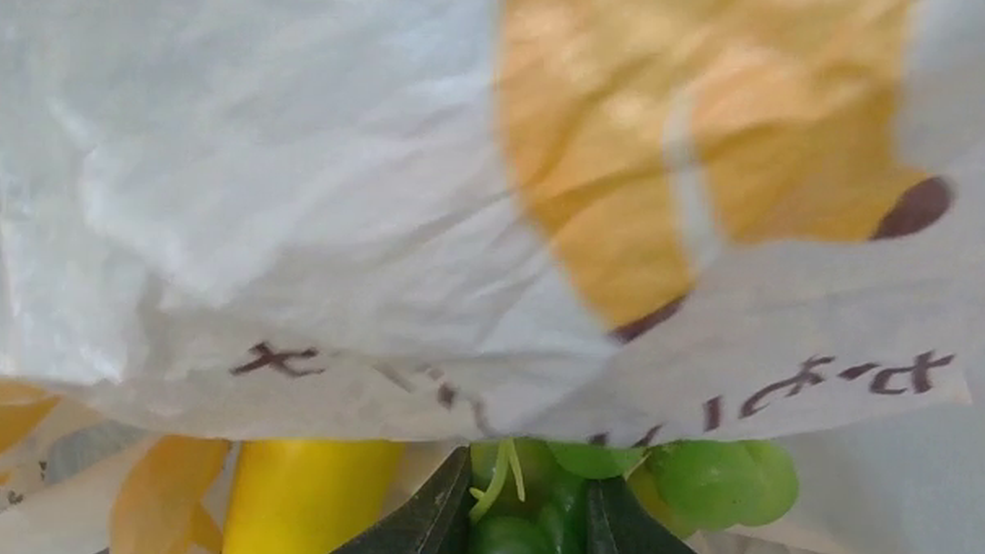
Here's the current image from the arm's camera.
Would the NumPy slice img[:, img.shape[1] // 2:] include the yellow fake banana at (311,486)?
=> no
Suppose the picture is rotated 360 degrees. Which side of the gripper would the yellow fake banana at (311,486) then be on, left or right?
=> left
